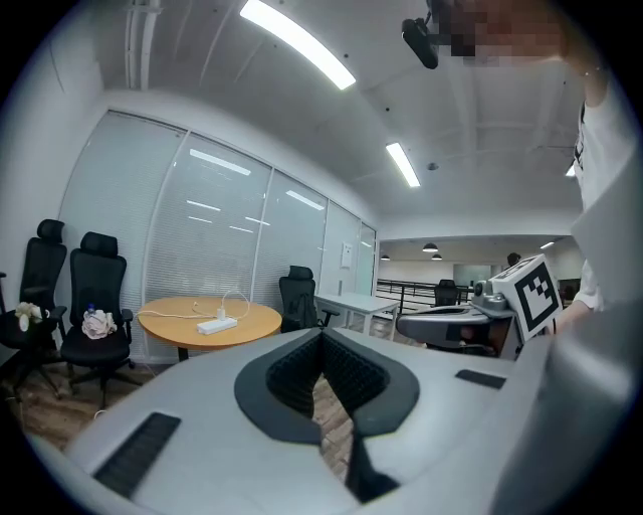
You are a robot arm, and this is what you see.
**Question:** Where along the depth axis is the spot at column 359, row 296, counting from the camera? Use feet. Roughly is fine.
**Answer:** 8 feet

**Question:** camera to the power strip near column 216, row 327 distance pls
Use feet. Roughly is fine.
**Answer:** 2 feet

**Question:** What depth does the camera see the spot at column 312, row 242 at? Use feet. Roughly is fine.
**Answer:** 7 feet

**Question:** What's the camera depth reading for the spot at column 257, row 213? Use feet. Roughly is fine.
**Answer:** 5 feet

